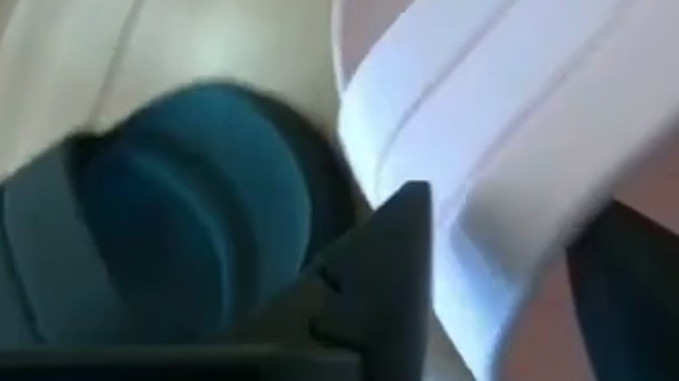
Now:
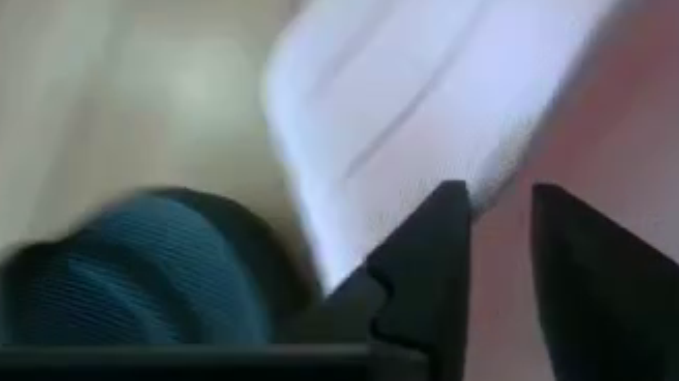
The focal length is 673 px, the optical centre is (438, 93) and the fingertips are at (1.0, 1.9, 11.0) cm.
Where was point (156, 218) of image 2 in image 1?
[208, 112]
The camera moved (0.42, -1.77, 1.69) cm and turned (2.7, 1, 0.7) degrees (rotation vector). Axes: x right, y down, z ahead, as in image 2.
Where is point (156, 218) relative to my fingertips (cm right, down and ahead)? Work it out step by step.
In image 1: (208, 112)
Lens distortion: small
With the camera's turn undone = (208, 112) rotated by (-2.7, -1, -0.7) degrees = (195, 147)
Disparity in y = 147 - 218 = -71 px
Pixels from centre = 147 - 93 = 54 px
Depth = (focal length * move down - pixels from centre * move ahead) / disparity = (673 * (-1.77) - 54 * 1.69) / (-71) = (-1191.21 - 91.26) / (-71) = -1282.47 / (-71) = 18.1 cm
Right of the camera = (x - centre x) * depth / focal length = (156 - 438) * 18.1 / 673 = -7.6 cm
Down from the camera = (y - centre y) * depth / focal length = (218 - 93) * 18.1 / 673 = 3.4 cm
From the fingertips = (right, down, depth) - fingertips = (-7.6, 3.4, 18.1) - (1.0, 1.9, 11.0) = (-8.6, 1.5, 7.1) cm
Would the fingertips close on that exact spot? no
